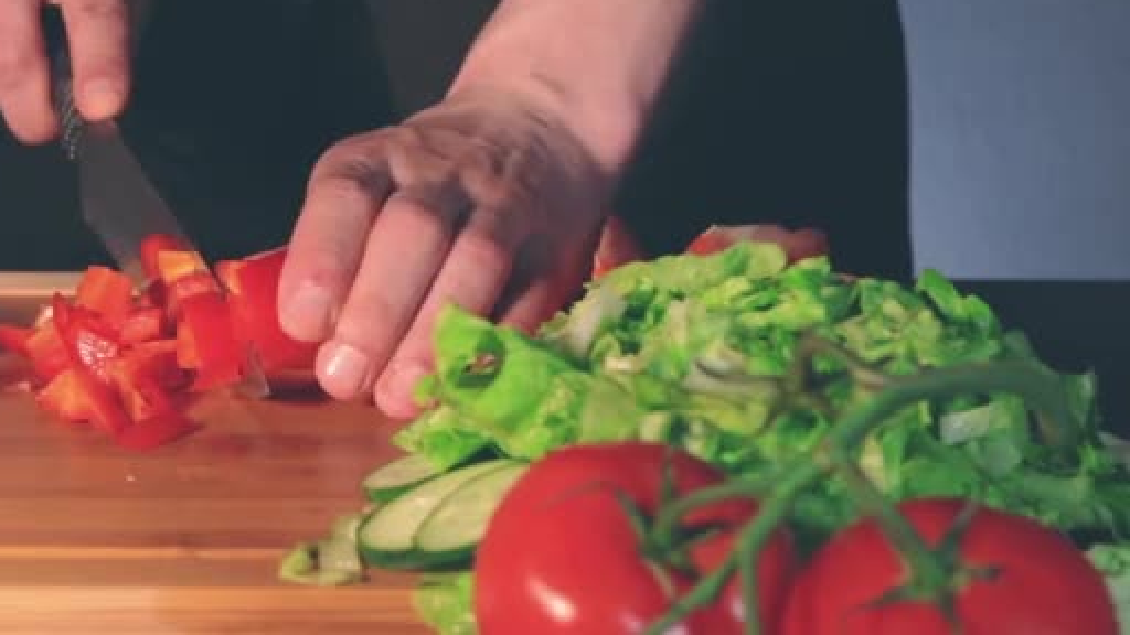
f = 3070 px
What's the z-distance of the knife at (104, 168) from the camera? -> Approximately 1.55 m
